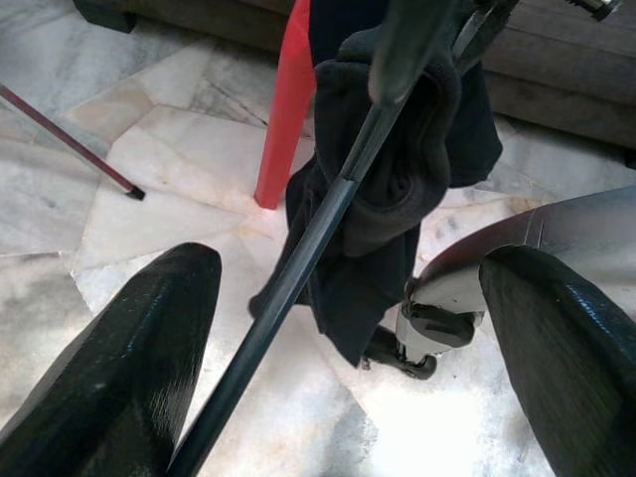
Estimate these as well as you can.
| the spot at pixel (521, 203) observed depth | 102.1 cm. |
| camera range to the spot at pixel (82, 79) | 95.1 cm. |
| which nearer the spot at pixel (246, 351) vs the spot at pixel (218, 97) | The spot at pixel (246, 351). |
| the spot at pixel (17, 204) depth | 79.1 cm. |
| distance camera to the spot at pixel (522, 351) | 8.3 cm. |
